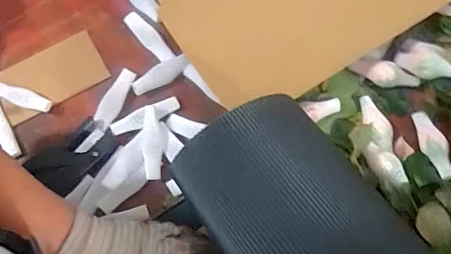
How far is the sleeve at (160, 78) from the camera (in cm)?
57.2
